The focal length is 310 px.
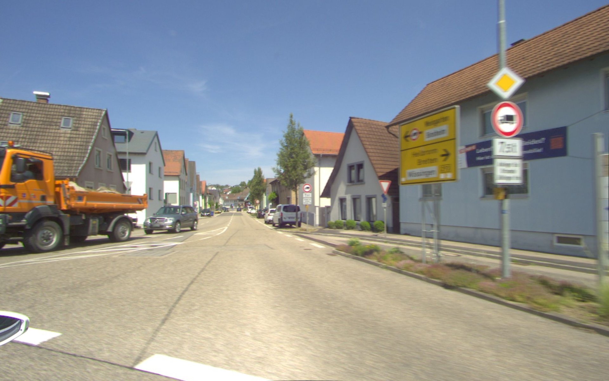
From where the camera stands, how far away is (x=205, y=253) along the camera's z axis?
9595mm

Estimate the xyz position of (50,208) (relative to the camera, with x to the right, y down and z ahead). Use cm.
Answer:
(-787, 35, 963)

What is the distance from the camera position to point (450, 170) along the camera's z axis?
21.1 feet

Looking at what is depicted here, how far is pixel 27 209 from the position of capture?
9.01 m

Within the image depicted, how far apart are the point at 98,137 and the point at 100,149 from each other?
931 millimetres

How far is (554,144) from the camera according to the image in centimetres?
1112

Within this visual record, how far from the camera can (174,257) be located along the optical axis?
8.62 meters

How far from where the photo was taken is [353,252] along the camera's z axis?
30.4ft

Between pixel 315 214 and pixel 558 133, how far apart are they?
71.3 ft

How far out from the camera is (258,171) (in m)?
56.8

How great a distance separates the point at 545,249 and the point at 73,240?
1839 centimetres

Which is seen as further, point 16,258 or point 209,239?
point 209,239

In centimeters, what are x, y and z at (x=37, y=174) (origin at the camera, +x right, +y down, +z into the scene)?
(-821, -65, 956)

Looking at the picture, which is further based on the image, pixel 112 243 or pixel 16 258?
pixel 112 243

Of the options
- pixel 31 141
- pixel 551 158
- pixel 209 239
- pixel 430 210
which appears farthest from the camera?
pixel 31 141

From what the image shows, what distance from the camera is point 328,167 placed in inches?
1240

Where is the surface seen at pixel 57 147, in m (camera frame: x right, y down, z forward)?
(-16.06, -3.05, 20.20)

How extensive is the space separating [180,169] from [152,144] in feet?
57.8

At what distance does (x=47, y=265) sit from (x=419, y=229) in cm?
1557

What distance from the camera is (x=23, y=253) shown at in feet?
29.8

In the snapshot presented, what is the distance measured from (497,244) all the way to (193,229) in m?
17.1

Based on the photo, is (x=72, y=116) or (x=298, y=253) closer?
(x=298, y=253)

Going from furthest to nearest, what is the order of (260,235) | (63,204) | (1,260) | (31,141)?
(31,141), (260,235), (63,204), (1,260)
